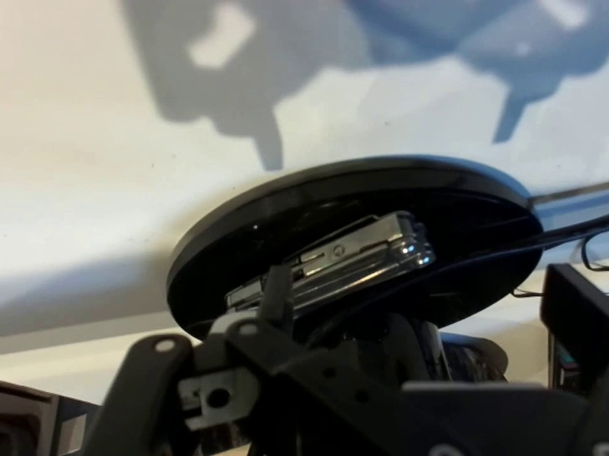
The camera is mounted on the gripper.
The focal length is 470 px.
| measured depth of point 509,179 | 212 mm |
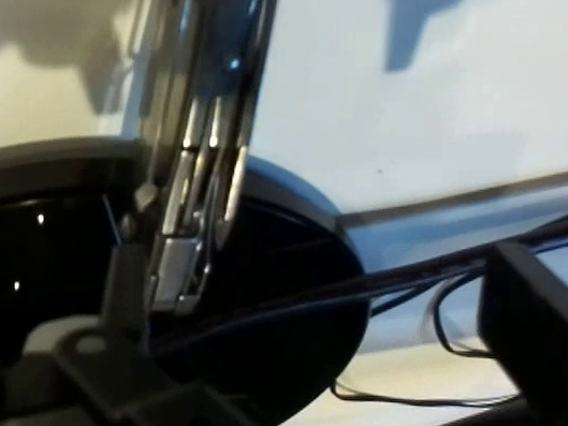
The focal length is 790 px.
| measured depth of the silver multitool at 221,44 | 151 mm |
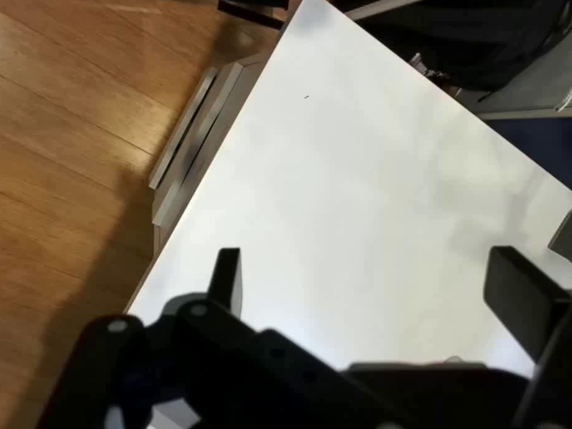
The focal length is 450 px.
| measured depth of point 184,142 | 1240 mm |
